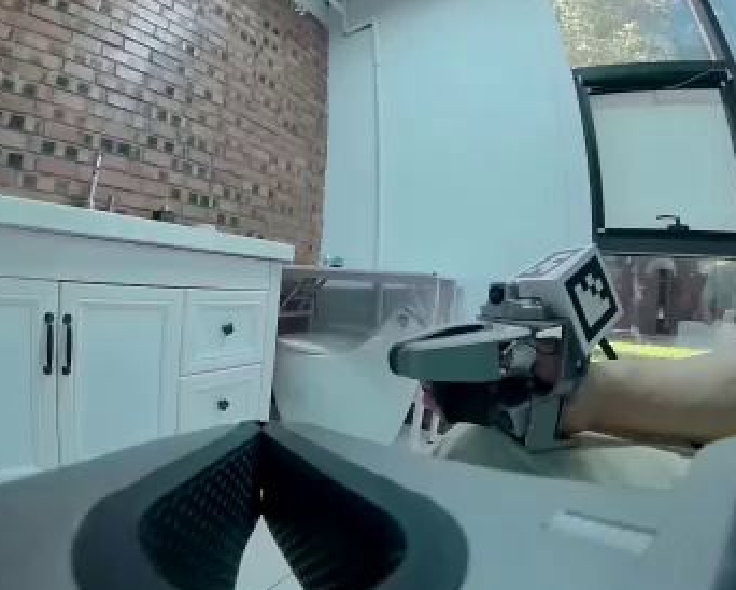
Query: What's the depth of pixel column 487, row 141 in this frame?
Result: 5.1 feet.
Query: Checking: how far is pixel column 39, row 149 from my camera right now?
Result: 1.9 feet.
Query: What's farther from the viewpoint: pixel column 517, row 270 or pixel column 330, row 395?
Result: Pixel column 517, row 270.
Query: Quick one: depth of pixel column 91, row 100?
Result: 2.3 feet.
Query: Report the depth value at pixel column 521, row 184.
Result: 4.9 feet.
